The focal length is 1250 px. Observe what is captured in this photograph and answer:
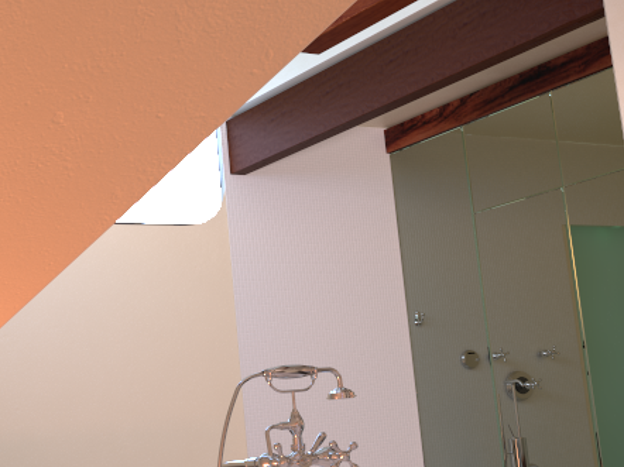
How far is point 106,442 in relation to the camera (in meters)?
5.89

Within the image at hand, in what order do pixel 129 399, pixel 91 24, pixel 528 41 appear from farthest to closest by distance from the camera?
pixel 129 399
pixel 528 41
pixel 91 24

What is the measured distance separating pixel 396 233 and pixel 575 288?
145cm

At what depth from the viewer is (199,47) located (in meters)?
1.52

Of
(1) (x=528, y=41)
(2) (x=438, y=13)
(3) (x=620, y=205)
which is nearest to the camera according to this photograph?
(1) (x=528, y=41)

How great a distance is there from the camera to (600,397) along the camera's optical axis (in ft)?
18.5

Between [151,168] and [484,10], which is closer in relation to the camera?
[151,168]

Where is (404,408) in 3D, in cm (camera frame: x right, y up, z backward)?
(50, -95, -679)

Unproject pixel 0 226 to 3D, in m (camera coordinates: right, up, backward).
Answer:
(-0.40, 0.01, -1.65)

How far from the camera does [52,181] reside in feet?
5.30

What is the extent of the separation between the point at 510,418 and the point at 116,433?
6.29 feet

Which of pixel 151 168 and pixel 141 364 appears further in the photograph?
pixel 141 364

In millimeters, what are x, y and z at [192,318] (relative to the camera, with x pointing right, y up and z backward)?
(-588, -420, -6239)

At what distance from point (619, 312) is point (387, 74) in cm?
149

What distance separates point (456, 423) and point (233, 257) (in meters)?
1.46

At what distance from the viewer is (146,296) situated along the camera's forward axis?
613 cm

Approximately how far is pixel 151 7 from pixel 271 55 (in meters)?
0.19

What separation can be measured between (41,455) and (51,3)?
4.60 meters

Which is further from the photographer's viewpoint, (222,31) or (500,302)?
(500,302)

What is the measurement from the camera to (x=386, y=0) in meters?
3.53

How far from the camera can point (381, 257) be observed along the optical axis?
22.7ft

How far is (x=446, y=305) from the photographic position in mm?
6614

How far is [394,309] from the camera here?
6.88m
